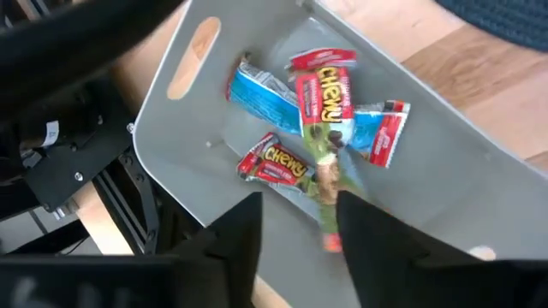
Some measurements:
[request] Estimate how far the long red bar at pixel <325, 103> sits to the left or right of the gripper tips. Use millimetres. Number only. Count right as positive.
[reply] 18
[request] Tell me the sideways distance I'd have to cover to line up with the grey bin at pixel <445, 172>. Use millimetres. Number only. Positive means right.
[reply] 104
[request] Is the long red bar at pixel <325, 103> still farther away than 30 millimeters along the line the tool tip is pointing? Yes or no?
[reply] yes
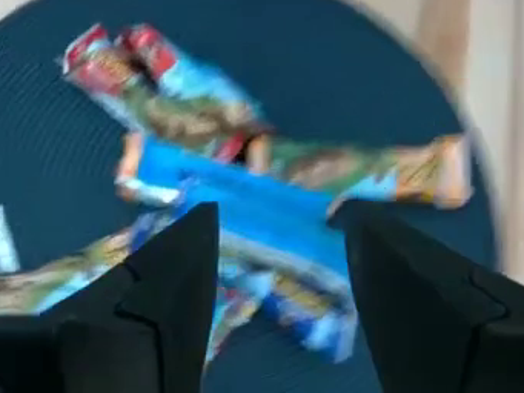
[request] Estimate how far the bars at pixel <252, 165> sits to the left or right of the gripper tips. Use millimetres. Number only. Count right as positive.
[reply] -3
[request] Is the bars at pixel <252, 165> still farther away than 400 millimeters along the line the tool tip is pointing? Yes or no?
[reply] no
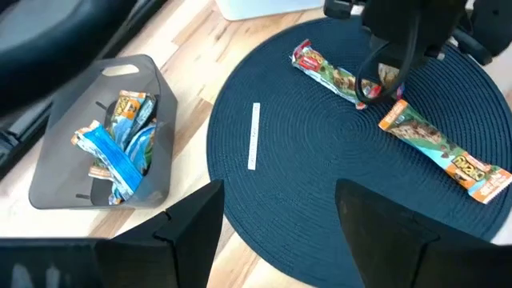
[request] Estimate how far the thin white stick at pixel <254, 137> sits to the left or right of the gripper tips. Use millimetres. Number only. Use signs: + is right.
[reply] -16
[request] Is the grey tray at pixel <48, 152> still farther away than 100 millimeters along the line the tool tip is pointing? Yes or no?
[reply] yes
